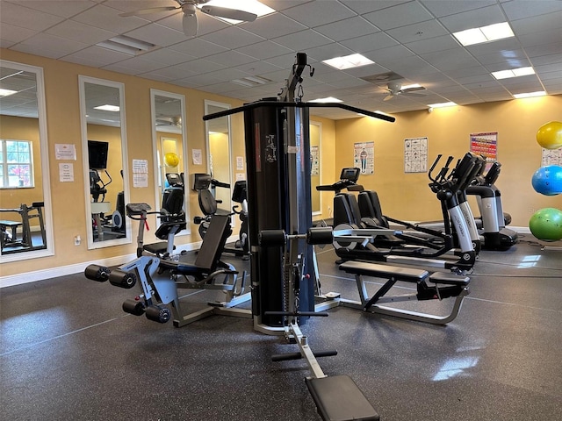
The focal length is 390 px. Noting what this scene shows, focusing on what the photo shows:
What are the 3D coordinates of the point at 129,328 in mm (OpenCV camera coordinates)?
(-1210, 943, 3094)

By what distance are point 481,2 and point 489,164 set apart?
5377 mm

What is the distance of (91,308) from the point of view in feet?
11.8

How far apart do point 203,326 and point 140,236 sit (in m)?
2.17

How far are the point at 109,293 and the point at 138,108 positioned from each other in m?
2.98

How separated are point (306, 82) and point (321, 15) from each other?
252 centimetres

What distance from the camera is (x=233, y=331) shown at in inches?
118

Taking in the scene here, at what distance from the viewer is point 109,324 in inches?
125

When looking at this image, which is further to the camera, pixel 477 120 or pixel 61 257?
pixel 477 120

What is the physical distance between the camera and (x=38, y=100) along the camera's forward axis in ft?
15.5

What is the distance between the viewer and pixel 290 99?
248cm

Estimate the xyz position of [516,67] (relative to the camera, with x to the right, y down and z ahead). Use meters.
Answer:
(3.44, -2.08, 5.65)

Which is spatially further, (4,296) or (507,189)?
(507,189)

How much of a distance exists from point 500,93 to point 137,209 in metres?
6.84

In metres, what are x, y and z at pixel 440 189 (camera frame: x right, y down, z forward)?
(2.03, -0.27, 4.94)

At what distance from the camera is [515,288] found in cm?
398

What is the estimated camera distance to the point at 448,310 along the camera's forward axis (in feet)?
11.0

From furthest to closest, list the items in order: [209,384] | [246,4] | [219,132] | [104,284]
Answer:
[219,132] → [104,284] → [246,4] → [209,384]

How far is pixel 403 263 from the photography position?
205 inches

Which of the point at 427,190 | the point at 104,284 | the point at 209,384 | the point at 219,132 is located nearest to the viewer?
the point at 209,384

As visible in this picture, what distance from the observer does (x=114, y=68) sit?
535cm

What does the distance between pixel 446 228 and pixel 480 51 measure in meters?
2.37

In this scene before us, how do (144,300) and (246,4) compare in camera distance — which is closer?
(144,300)
